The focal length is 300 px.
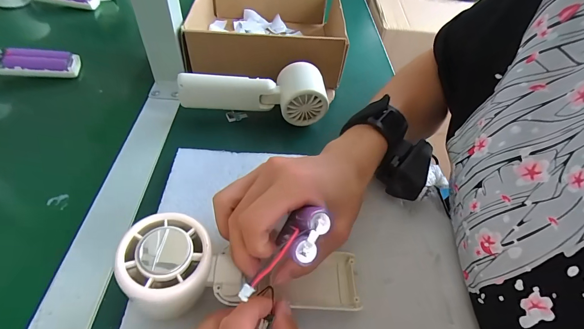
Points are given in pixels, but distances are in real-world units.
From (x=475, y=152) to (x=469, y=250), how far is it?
74mm

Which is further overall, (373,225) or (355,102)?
(355,102)

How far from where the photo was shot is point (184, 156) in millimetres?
303

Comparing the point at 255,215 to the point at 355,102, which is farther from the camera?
the point at 355,102

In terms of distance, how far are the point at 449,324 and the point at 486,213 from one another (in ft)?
0.281

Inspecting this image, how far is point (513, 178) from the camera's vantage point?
206 mm

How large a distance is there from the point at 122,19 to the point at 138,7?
1.063ft

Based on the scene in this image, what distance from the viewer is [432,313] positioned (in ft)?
0.733

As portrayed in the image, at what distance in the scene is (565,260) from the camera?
0.583ft

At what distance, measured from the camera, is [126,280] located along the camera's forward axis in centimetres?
17.2

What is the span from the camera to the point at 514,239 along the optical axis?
200 mm

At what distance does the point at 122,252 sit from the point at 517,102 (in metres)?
0.276

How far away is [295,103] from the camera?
1.100 ft

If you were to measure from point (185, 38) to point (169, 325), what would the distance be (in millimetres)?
305

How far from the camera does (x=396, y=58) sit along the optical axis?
0.824 meters

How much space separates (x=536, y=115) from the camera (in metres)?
0.202

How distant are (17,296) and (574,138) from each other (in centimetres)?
79.0

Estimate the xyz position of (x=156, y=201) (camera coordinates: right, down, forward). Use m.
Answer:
(-0.124, 0.033, 0.273)

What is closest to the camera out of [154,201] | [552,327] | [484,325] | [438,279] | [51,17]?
[552,327]

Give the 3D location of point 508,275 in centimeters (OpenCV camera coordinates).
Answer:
(14.4, 7.4, 19.9)

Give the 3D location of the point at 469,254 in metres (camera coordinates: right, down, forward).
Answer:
(0.133, 0.067, 0.224)

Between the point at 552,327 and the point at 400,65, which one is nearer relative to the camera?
the point at 552,327

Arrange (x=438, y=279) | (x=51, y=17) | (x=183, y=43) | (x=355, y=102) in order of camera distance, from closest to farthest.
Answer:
(x=438, y=279) < (x=183, y=43) < (x=51, y=17) < (x=355, y=102)
